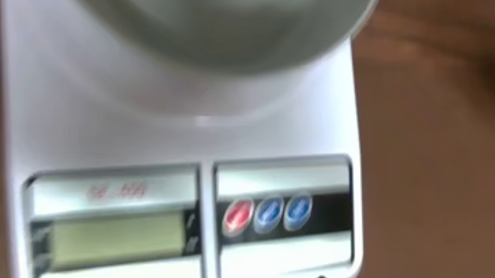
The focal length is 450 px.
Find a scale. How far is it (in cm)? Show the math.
Position in the image: (183, 166)
Endpoints: (5, 120), (355, 111)
Apparent span = √((355 − 5)² + (120 − 111)²) = 350 px
Actual span ≈ 15.1 cm
Distance from the camera = focal length × actual span ÷ apparent span = 450 × 15.1 ÷ 350 = 19.4 cm
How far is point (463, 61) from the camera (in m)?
0.278
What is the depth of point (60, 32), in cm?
17.6
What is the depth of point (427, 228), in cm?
25.9
